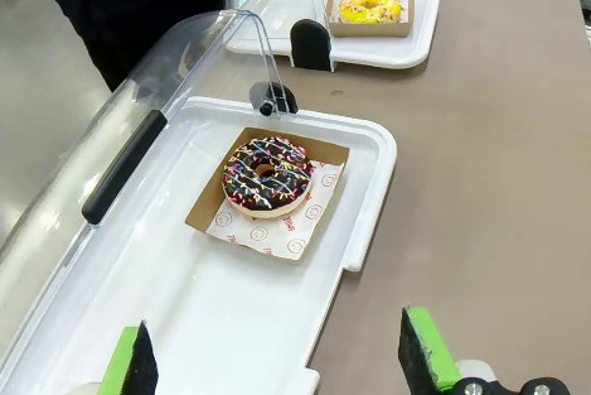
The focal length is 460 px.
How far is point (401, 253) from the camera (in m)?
0.43
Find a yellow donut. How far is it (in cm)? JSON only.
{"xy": [364, 6], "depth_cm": 63.9}
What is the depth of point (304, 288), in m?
0.42
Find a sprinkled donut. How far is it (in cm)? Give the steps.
Pixel: (267, 173)
Opposite edges: (247, 214), (287, 140)
Apparent size = √((287 - 247)² + (214 - 140)²) = 84 px
True size ≈ 9.2 cm
Depth = focal length · true size / apparent size = 460 · 9.2 / 84 = 50.4 cm
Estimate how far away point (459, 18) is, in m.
0.63
